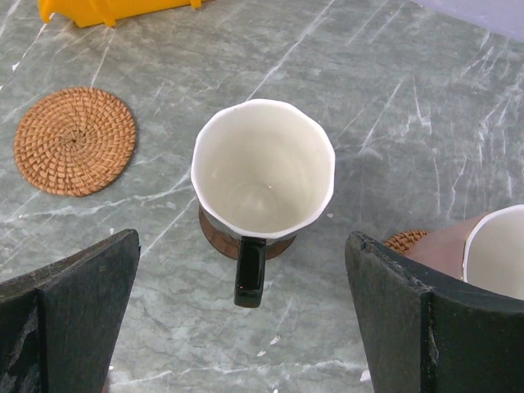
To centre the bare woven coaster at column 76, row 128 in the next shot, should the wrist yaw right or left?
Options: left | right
left
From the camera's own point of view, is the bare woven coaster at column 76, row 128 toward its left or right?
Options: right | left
left
